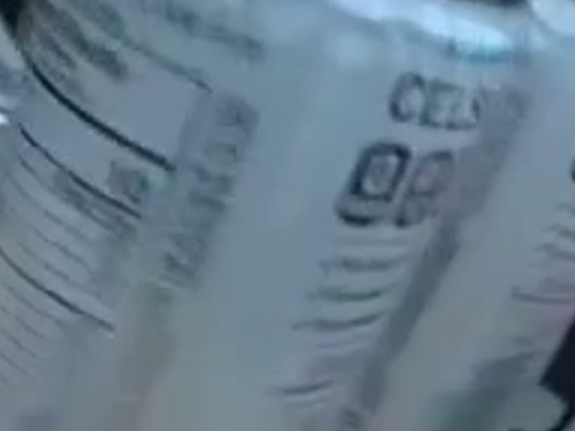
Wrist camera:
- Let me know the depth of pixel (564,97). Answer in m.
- 0.168 m
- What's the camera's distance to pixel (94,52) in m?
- 0.122 m
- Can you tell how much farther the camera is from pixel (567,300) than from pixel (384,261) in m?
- 0.049 m
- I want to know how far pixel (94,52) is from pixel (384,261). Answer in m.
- 0.049 m
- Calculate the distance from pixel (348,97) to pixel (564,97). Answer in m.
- 0.062 m
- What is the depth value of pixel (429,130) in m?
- 0.134 m
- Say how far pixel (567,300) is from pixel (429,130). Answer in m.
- 0.076 m
